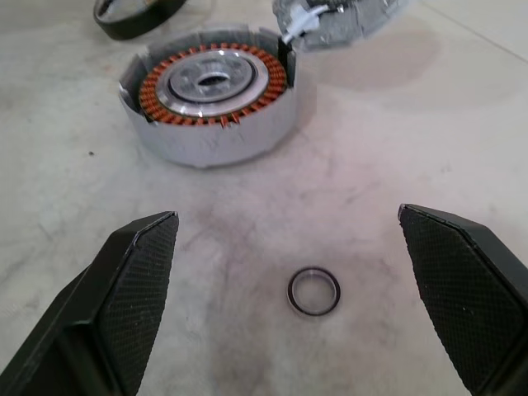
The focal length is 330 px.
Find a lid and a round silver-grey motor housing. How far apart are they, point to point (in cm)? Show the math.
Lid: pixel (316, 25), depth: about 16.4 cm
Round silver-grey motor housing: pixel (211, 82), depth: about 17.6 cm
Gap in the image plane: about 6.0 cm
Depth gap = 17.6 - 16.4 = 1.2 cm
Distance = sqrt(gap in the image plane^2 + depth gap^2) = sqrt(6.0^2 + 1.2^2) = 6.1 cm
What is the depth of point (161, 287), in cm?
8.6
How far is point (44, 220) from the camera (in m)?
0.153
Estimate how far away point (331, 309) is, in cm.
11.6
